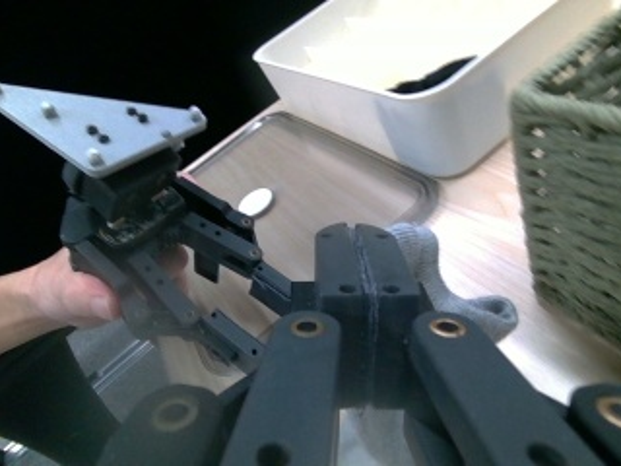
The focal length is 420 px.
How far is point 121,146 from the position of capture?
0.191 metres

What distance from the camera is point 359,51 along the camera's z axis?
1.665 ft

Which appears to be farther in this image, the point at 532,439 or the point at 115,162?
the point at 115,162

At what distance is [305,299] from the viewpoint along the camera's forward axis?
3.51 inches

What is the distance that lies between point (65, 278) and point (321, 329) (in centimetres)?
21.4

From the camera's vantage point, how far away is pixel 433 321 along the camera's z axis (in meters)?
0.072

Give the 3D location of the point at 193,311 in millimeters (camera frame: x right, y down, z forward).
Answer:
(-56, 38, 203)

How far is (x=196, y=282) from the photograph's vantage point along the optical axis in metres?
0.354

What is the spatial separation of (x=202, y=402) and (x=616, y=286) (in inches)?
6.73

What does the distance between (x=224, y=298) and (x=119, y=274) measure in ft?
0.406

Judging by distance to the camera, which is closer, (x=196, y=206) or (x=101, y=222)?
(x=101, y=222)

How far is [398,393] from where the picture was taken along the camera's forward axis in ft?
0.267

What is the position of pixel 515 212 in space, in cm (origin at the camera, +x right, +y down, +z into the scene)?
(12.6, -1.3, 25.8)

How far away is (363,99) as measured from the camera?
0.304m

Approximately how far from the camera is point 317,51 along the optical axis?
1.623 feet

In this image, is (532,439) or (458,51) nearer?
(532,439)

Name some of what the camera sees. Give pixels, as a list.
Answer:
- sock (488, 313)

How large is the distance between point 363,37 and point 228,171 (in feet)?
0.764
